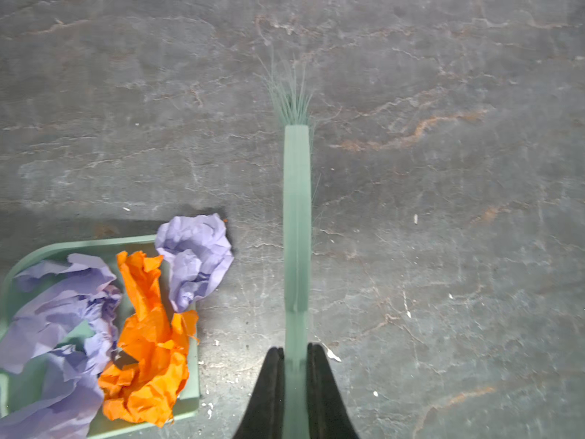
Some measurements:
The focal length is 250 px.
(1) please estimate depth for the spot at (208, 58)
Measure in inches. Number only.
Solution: 9.1
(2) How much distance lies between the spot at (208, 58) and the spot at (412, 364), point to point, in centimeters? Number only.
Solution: 34.0
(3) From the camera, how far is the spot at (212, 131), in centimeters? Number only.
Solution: 22.9
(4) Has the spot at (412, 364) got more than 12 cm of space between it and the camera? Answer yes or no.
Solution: Yes
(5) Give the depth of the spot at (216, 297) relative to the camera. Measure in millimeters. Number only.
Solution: 223
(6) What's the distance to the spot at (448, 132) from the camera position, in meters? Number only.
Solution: 0.258
